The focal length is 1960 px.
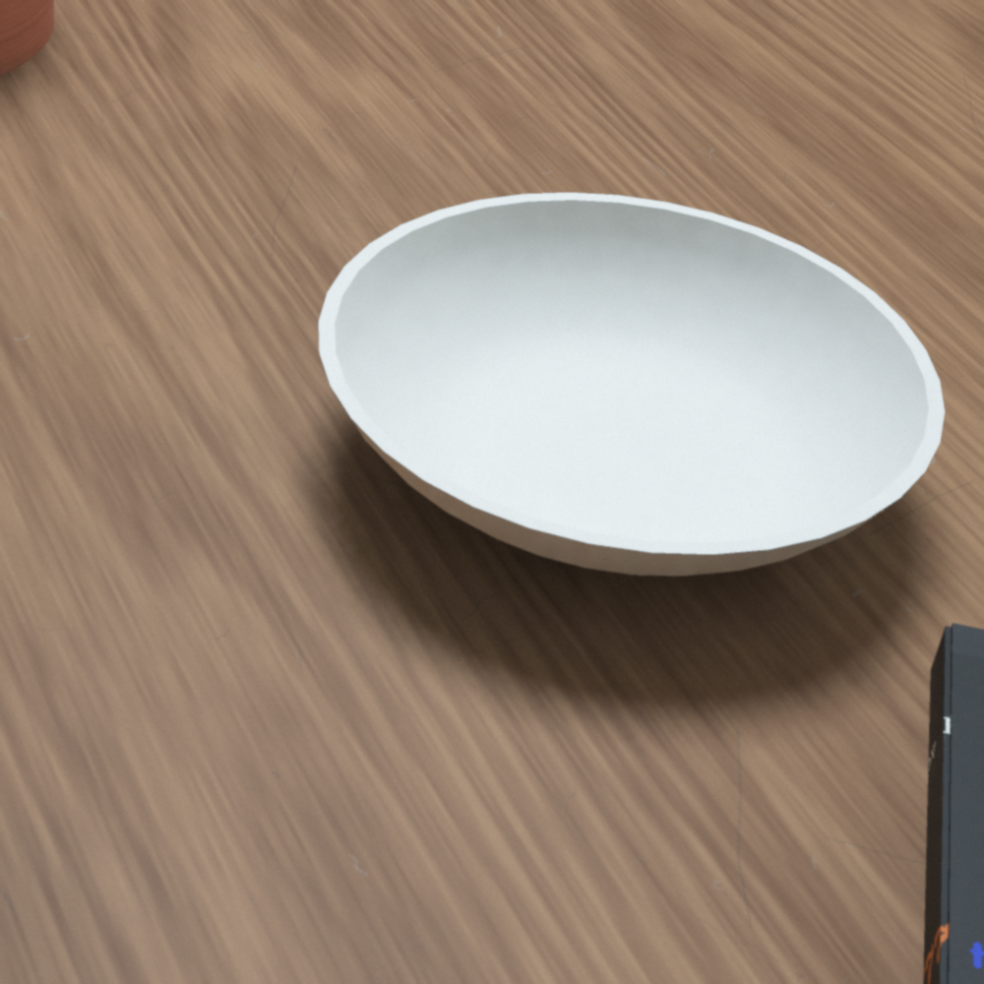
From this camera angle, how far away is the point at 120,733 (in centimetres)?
32.0

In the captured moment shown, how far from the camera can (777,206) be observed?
483 millimetres

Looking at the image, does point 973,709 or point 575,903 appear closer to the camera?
point 575,903

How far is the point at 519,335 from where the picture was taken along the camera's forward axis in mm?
414

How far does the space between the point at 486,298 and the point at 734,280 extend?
5.3 centimetres

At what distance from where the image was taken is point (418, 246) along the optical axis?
40.4cm

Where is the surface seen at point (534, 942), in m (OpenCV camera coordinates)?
(0.006, 0.068, 0.295)

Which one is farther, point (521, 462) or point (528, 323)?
point (528, 323)

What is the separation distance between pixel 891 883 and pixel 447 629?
8.8cm

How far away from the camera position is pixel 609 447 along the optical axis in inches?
15.34

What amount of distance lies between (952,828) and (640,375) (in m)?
0.135

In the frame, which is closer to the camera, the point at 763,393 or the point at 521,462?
the point at 521,462

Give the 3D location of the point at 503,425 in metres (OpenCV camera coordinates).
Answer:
(0.002, -0.013, 0.391)

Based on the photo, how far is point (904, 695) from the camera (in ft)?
1.141

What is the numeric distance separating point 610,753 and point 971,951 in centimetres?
6.9

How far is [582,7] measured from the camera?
0.563 metres

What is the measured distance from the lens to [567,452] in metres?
0.387
